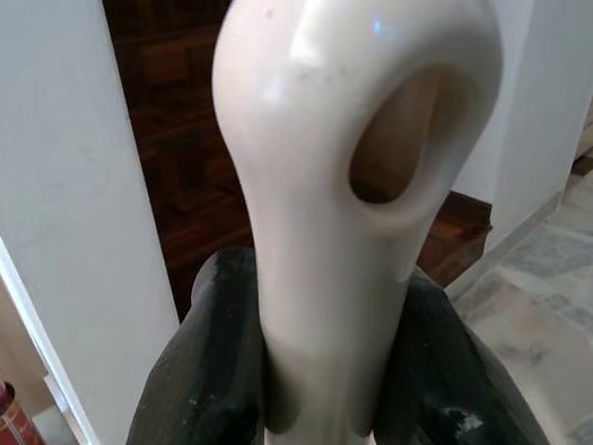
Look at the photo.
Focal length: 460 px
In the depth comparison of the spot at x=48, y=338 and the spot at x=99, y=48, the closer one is the spot at x=99, y=48.
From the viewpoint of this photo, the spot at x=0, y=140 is 38.1 cm away.
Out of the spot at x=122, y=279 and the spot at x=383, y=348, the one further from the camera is the spot at x=122, y=279.
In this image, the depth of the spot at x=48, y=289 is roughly 45.6 cm.
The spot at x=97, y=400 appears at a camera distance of 55.1 cm.
